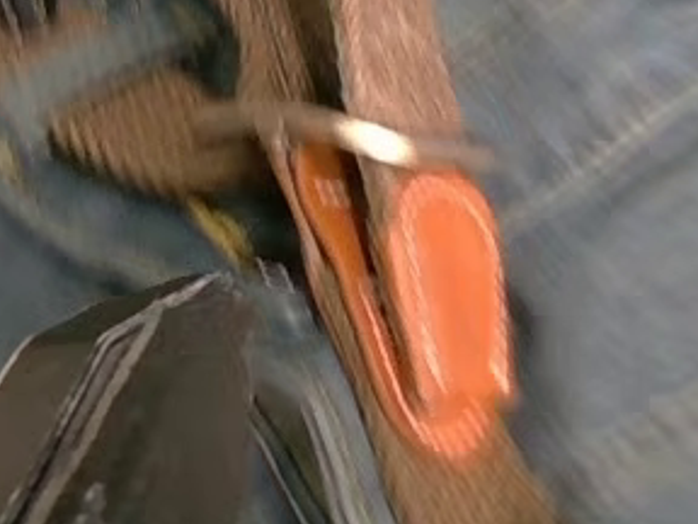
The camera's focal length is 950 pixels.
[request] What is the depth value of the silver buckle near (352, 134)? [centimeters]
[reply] Roughly 14.3cm.
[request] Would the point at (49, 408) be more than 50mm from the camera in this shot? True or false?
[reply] True.
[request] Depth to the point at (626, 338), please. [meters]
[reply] Approximately 0.199m.
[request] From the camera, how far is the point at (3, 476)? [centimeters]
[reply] About 6.7cm from the camera.
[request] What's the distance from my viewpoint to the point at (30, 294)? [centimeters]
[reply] Close to 19.7cm.
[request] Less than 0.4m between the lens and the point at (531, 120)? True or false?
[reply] True.
